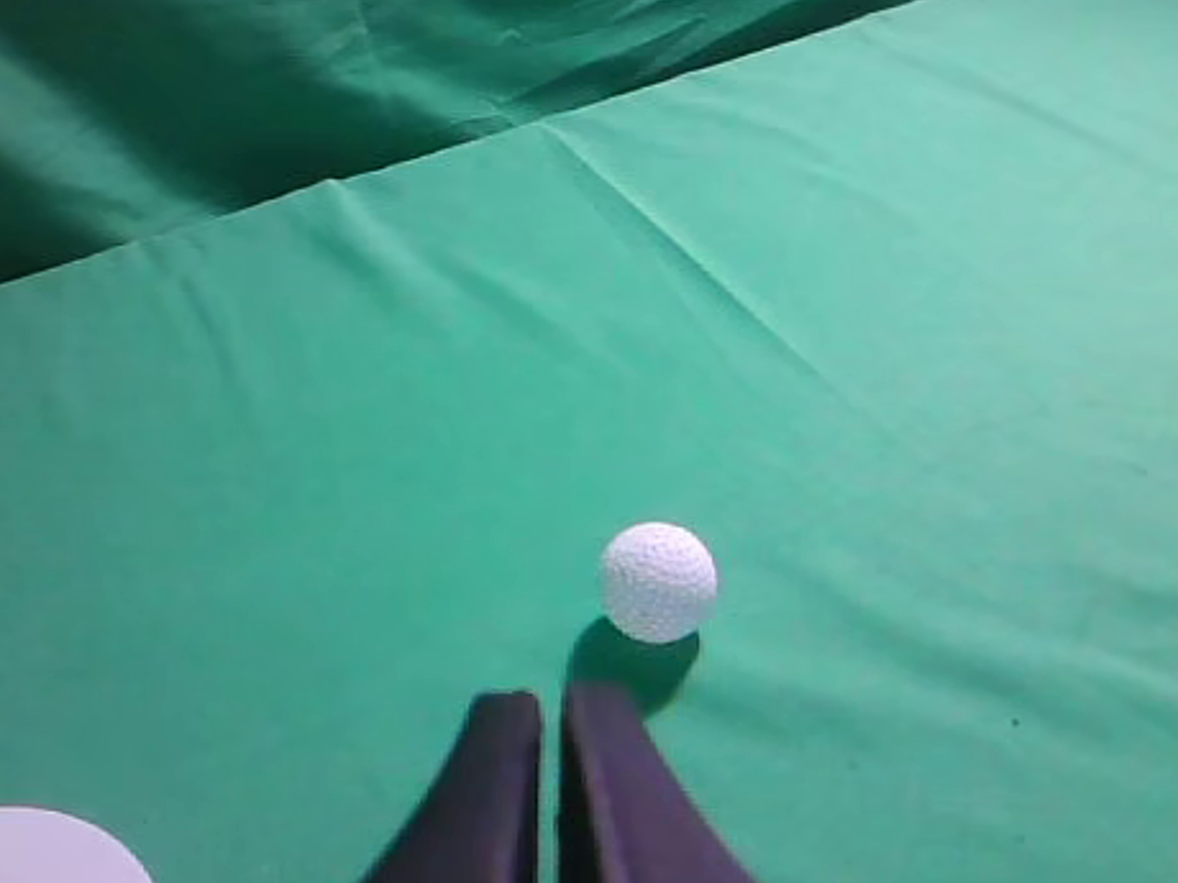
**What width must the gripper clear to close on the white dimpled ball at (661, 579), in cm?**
The white dimpled ball at (661, 579): about 3.7 cm.

